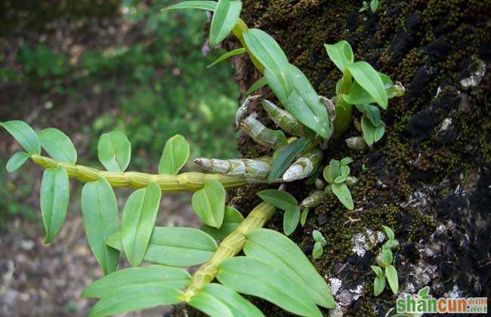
1. Give me a length estimate for the green leaf at pixel (174,246). (in centimeters) Reply in plain English.
That's around 7.4 centimetres.
2. Give me a length estimate for the small green sprout at pixel (386,266). (in centimeters) Reply in plain English.
That's around 4.4 centimetres.
3. Width of the green leaf at pixel (174,246) please. (in centimeters) Reply in plain English.
The green leaf at pixel (174,246): about 2.6 centimetres.
4. how wide would u say the small green sprout at pixel (386,266) is
(in centimeters) Reply in plain English.
The small green sprout at pixel (386,266): about 1.5 centimetres.
